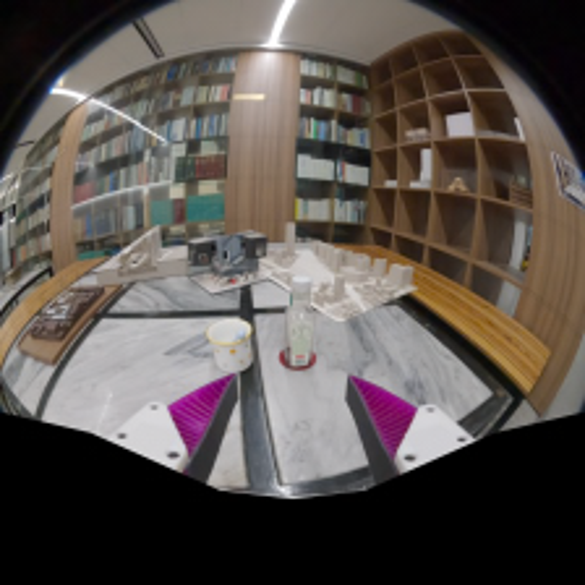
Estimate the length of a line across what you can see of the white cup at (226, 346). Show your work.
Actual size ~ 7.6 cm
Edges: (212, 346), (249, 346)
Size in pixels = 249 - 212 = 37 px
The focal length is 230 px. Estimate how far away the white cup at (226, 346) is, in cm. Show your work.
Distance = focal length * actual size / size in pixels = 230 * 7.6 / 37 = 47.2 cm
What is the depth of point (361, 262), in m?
1.104
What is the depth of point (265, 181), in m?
2.253
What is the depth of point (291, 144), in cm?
213.7
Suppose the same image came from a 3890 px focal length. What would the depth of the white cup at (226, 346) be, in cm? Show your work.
Distance = focal length * actual size / size in pixels = 3890 * 7.6 / 37 = 799.0 cm
